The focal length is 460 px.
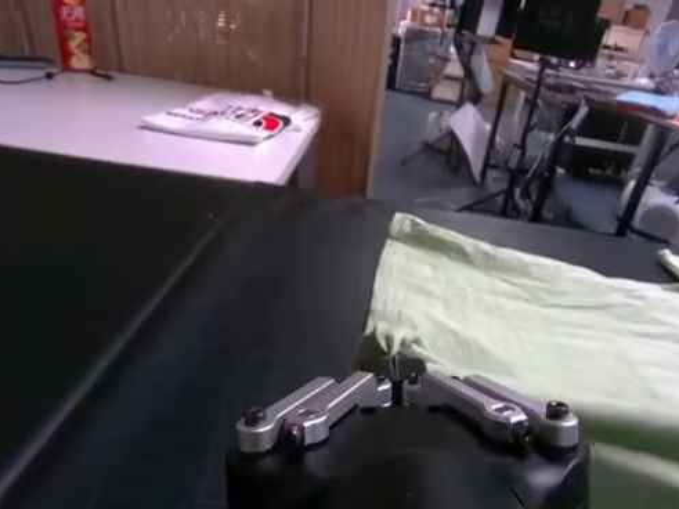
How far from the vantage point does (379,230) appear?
51.4 centimetres

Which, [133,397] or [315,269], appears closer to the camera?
[133,397]

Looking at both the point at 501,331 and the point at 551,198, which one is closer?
the point at 501,331

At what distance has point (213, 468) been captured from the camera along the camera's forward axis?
0.806ft

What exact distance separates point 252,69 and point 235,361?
1.100 meters

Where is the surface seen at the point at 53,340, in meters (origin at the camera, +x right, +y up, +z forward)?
(-0.191, -0.058, 0.317)

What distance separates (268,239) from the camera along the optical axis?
0.472 meters

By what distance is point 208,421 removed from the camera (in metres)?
0.271

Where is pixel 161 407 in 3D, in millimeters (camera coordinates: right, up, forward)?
(-105, -91, 278)

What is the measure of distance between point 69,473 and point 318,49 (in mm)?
1111

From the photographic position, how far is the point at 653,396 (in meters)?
0.310

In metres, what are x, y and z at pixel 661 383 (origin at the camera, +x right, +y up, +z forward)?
(0.244, -0.098, 0.324)

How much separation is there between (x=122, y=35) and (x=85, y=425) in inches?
48.27

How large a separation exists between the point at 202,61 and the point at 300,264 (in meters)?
1.010

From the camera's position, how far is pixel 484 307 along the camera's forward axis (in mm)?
397

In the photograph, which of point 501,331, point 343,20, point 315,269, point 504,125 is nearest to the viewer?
point 501,331

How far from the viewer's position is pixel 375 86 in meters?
0.943

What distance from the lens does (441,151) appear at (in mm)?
3572

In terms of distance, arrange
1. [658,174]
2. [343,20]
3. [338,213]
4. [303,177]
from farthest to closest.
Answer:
[658,174] > [303,177] > [343,20] > [338,213]

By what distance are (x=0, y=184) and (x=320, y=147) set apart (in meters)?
0.723

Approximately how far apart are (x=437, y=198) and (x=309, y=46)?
5.811 feet

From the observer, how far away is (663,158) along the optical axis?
2.956 m

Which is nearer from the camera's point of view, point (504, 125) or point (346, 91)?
point (346, 91)
